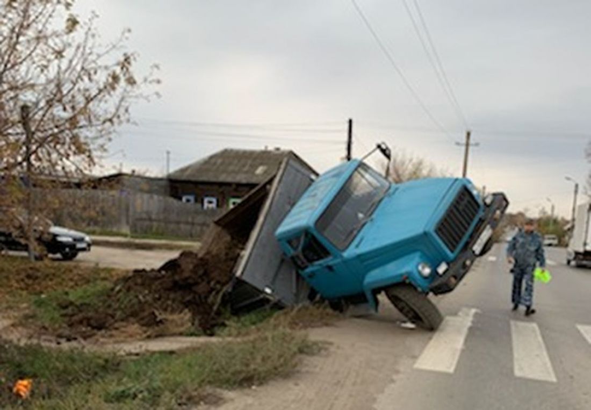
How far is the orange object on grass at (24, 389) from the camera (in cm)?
515.6
